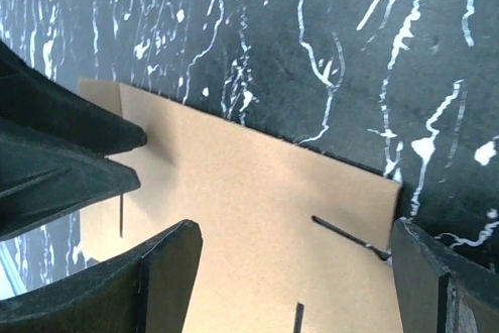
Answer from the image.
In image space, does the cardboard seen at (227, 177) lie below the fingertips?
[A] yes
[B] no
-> B
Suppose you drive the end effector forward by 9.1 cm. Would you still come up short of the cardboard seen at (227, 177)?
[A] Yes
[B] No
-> B
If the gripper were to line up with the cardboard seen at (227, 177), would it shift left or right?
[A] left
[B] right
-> A
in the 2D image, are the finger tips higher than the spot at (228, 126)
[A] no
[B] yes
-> A
